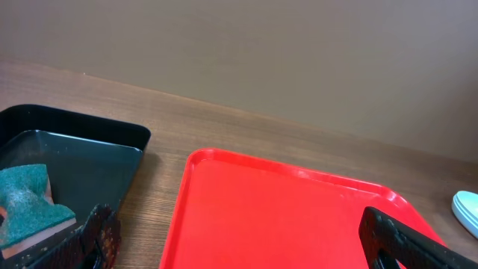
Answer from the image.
Measured along the approach axis, the fingertips are short of the teal sponge at pixel x=33, y=215 by 8.8 cm.
